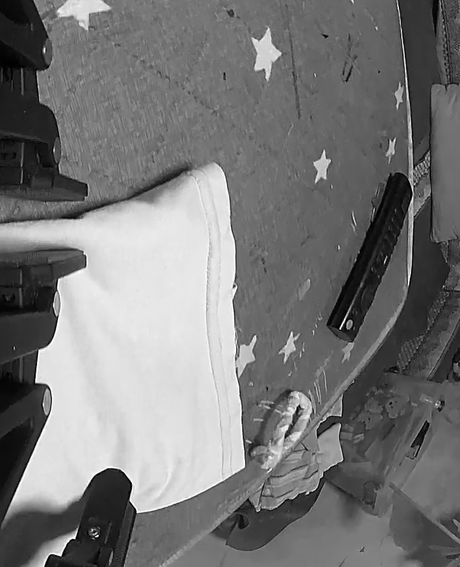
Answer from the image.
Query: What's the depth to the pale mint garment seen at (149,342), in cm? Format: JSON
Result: {"result_cm": 20.0}
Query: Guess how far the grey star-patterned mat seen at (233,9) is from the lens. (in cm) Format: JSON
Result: {"result_cm": 20.7}
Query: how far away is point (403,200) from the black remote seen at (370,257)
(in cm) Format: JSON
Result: {"result_cm": 7.0}
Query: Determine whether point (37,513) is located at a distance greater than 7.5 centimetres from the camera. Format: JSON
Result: {"result": true}
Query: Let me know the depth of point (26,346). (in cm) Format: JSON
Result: {"result_cm": 9.0}
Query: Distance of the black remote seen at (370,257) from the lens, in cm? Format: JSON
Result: {"result_cm": 38.7}
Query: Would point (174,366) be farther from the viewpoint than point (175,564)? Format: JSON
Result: {"result": false}
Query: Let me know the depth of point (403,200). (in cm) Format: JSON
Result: {"result_cm": 40.1}
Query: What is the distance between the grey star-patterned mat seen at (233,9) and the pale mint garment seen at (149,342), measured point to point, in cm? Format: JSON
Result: {"result_cm": 17.6}
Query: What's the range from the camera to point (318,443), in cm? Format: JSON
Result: {"result_cm": 120.9}
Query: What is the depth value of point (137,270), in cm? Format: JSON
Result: {"result_cm": 18.6}
